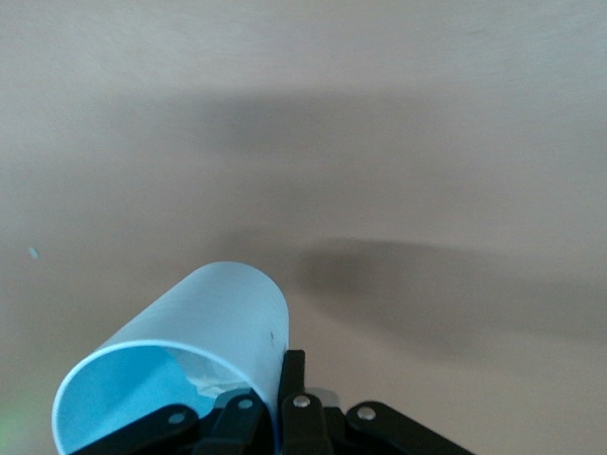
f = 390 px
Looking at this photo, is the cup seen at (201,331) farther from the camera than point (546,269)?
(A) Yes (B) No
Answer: (B) No
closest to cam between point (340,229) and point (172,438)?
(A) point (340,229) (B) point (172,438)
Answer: (B) point (172,438)
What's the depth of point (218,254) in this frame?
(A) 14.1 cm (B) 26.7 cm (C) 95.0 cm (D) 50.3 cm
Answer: (B) 26.7 cm
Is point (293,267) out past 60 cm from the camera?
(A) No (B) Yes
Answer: (A) No
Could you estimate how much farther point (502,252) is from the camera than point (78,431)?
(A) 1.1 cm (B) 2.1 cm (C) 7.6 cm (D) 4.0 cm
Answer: (C) 7.6 cm
